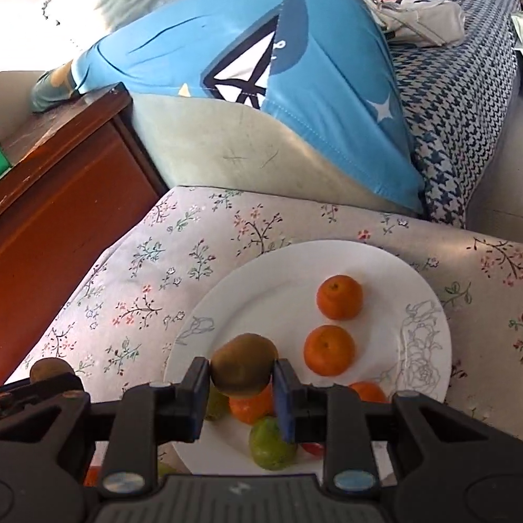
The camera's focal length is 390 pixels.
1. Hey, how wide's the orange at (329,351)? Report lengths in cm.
3.4 centimetres
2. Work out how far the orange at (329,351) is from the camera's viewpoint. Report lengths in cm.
23.3 centimetres
